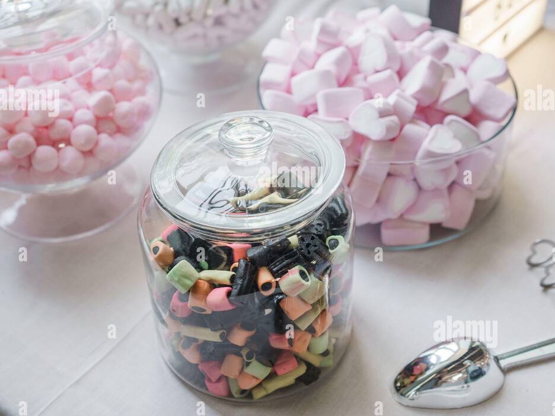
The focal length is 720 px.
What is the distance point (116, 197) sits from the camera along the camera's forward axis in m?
0.95

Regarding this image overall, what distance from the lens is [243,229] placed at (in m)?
0.60

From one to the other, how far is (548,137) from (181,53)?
0.55m

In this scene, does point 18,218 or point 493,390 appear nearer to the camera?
point 493,390

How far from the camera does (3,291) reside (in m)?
0.84

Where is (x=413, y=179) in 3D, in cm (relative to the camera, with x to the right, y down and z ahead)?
(16, -3, 83)

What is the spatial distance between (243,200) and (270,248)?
0.05 meters

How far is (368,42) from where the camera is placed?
87 centimetres

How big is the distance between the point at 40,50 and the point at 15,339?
12.5 inches

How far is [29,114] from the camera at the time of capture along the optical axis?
2.64ft

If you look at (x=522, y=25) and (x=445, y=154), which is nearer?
(x=445, y=154)

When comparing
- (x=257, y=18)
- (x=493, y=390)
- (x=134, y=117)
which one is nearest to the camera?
(x=493, y=390)

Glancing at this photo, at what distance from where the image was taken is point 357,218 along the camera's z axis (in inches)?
33.5

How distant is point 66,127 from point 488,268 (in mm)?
508

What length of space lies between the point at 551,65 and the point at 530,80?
0.06 meters

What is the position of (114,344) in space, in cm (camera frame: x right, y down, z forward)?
(-17, 15, 78)

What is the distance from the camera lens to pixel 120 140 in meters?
0.85

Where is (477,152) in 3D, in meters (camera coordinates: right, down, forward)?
(0.23, -0.06, 0.83)

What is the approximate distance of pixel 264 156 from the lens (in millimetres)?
676

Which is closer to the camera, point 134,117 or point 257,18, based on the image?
point 134,117

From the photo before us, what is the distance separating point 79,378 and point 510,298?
47 centimetres

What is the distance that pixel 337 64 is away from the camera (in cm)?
86

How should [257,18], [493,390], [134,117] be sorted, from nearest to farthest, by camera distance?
[493,390]
[134,117]
[257,18]
